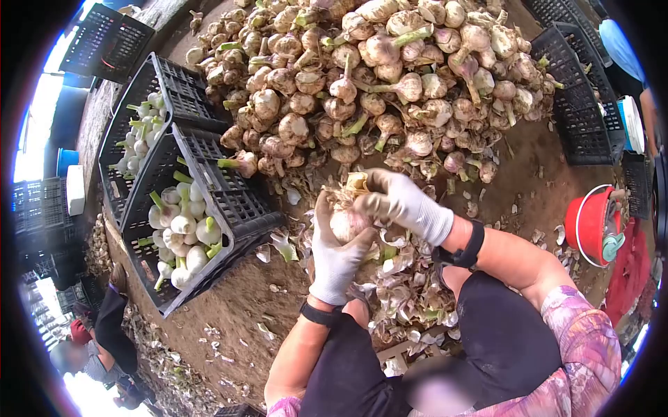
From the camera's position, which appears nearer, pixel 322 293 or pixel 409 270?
pixel 322 293

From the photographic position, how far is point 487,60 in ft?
0.85

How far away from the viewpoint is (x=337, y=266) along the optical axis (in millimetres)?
275

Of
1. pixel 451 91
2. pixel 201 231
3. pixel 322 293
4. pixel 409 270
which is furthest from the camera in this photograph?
pixel 409 270

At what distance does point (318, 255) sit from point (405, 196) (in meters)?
0.14

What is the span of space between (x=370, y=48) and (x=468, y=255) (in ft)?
1.10

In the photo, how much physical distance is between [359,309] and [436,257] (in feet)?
0.74

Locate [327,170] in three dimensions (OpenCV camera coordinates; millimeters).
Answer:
(-36, -79, 490)

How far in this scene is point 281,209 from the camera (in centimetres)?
51.1

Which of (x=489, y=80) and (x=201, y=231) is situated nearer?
(x=489, y=80)

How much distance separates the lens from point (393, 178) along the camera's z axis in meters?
0.28

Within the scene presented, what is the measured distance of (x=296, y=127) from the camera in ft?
1.21

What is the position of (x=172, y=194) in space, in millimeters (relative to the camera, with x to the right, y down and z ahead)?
(-434, -24, 417)

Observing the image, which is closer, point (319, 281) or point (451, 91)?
point (319, 281)

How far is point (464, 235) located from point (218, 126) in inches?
22.89

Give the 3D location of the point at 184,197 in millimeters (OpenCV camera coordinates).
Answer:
(-359, -15, 389)

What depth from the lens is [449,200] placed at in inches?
18.58

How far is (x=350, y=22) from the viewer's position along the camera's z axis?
24.8 centimetres

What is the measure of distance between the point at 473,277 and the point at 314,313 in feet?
0.83

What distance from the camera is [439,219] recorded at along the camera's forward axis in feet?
0.83

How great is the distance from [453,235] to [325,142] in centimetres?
29.7

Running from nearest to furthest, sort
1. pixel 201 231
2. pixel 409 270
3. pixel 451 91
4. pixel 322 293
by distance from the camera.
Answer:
pixel 322 293
pixel 451 91
pixel 201 231
pixel 409 270

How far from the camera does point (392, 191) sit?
0.28m
